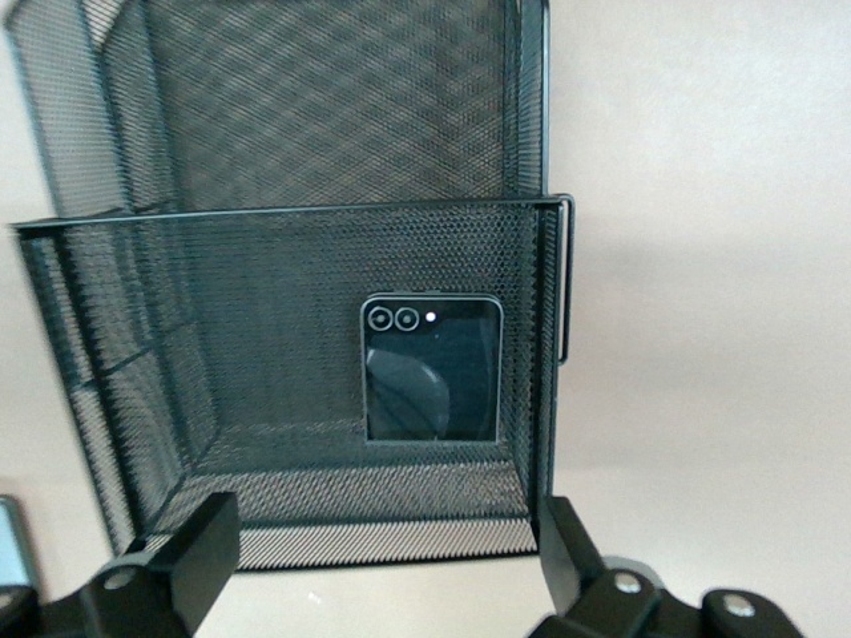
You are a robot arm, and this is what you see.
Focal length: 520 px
What is the distance between the camera and the phone @ column 432, row 346? Round it. 27 cm
Give the up/down error between the gripper's forward axis and the phone @ column 432, row 346, measured in the wrist camera view. Round it. 3 cm up
left or right to line up w/ the phone @ column 432, row 346? right
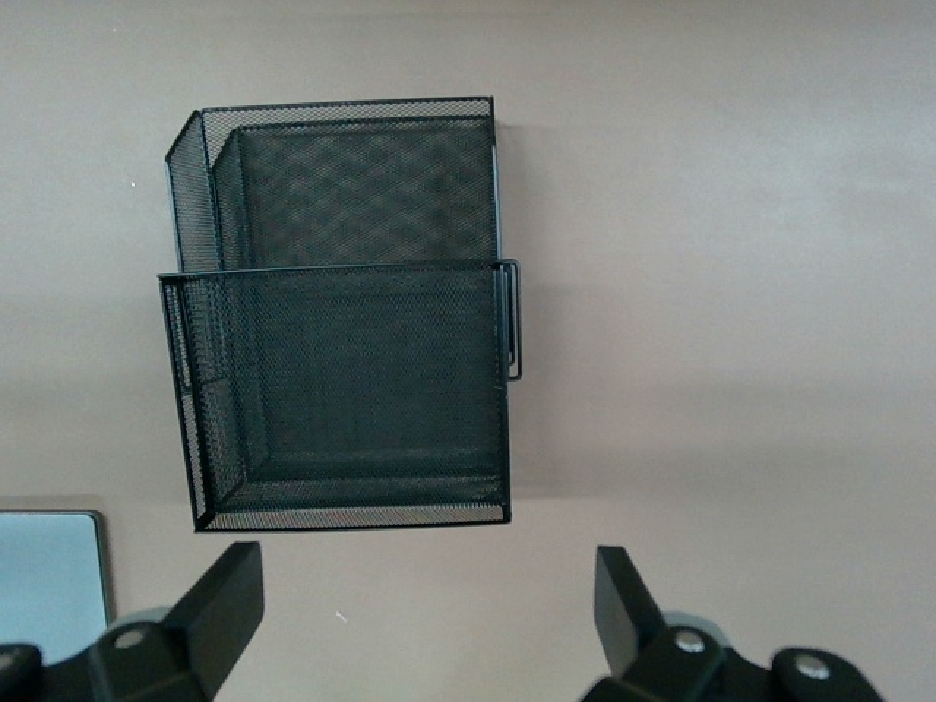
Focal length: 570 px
What is the distance between the camera and the organizer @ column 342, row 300? Round it. 55 cm
Give the up/down error between the gripper's forward axis and the organizer, measured in the wrist camera view. Round it. 7 cm up
left or right to line up w/ the organizer? left
